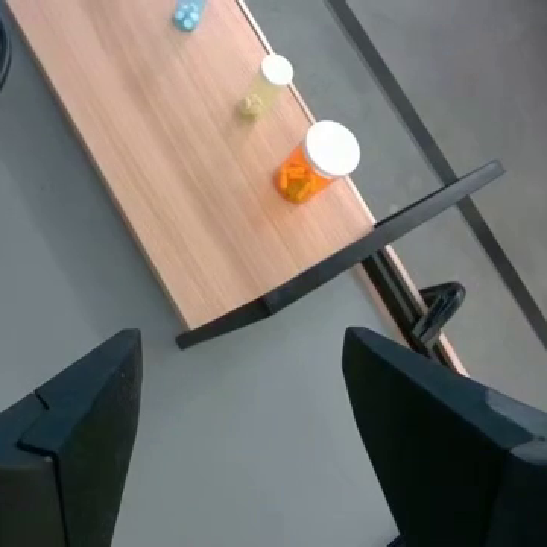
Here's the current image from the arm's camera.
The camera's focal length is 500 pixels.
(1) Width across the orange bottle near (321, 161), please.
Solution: ~3.6 centimeters.
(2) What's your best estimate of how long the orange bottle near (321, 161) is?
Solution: ~7.4 centimeters.
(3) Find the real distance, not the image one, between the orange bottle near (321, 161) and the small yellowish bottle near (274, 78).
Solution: ~7.5 centimeters.
